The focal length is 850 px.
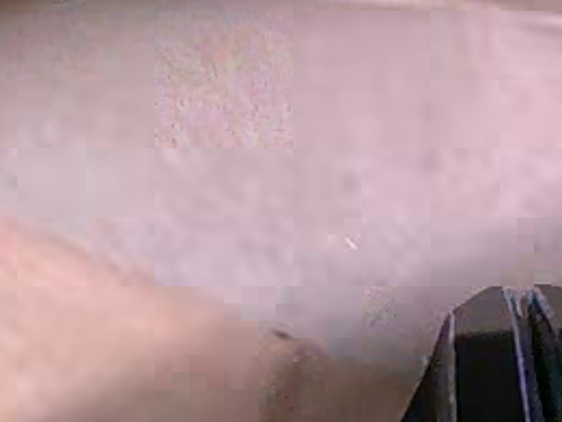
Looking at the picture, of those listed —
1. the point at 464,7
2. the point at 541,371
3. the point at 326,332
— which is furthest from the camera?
the point at 464,7

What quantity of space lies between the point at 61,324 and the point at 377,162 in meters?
0.05

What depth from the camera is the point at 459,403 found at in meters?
0.07

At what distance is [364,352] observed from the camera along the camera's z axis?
0.11 meters

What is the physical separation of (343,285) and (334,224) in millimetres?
10

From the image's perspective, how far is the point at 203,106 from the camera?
13.5 centimetres

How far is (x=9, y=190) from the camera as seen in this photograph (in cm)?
12.2

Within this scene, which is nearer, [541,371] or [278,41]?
[541,371]

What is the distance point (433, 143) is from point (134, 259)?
1.89 inches

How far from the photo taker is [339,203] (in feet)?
0.40

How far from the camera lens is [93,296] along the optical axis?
0.11m

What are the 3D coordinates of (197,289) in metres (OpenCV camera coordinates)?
(-0.010, 0.010, 0.112)

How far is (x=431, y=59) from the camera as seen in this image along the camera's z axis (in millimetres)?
145

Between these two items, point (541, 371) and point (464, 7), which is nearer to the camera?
point (541, 371)

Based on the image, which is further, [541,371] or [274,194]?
[274,194]

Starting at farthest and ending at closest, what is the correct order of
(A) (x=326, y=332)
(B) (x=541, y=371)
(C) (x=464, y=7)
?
(C) (x=464, y=7) > (A) (x=326, y=332) > (B) (x=541, y=371)

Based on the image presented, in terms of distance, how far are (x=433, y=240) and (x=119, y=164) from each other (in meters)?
0.05

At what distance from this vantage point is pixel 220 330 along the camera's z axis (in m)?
0.11

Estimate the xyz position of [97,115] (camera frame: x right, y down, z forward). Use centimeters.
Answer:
(-2.6, -1.4, 13.2)

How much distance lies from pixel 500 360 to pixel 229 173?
2.32 inches

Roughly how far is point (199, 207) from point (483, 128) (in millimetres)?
46

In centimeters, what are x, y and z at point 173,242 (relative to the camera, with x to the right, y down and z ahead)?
(-1.4, 0.4, 11.7)

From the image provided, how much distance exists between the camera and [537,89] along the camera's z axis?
0.14 meters
